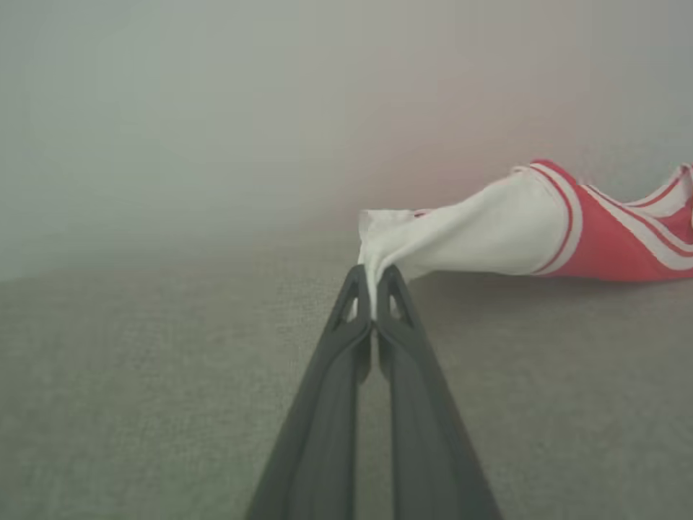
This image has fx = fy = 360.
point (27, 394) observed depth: 18 centimeters
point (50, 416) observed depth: 17 centimeters
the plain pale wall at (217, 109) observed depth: 36 centimeters
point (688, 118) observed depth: 38 centimeters
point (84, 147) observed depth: 36 centimeters
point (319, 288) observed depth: 22 centimeters
